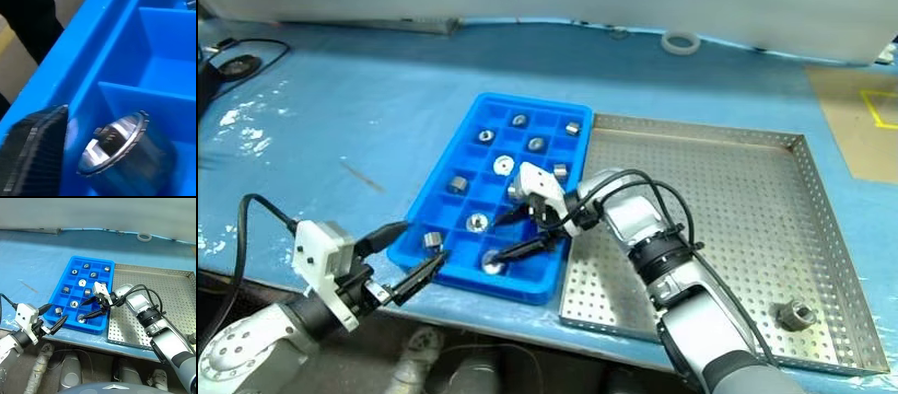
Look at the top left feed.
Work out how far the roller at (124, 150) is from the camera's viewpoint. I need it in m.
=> approx. 0.122 m
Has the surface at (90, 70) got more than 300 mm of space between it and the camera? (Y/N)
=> N
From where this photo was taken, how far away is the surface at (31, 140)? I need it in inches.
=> approx. 3.1 in
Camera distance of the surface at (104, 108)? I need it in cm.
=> approx. 14.5 cm
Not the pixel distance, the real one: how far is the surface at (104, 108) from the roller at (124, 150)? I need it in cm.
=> approx. 2.9 cm
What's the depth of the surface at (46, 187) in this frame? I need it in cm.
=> approx. 7.9 cm
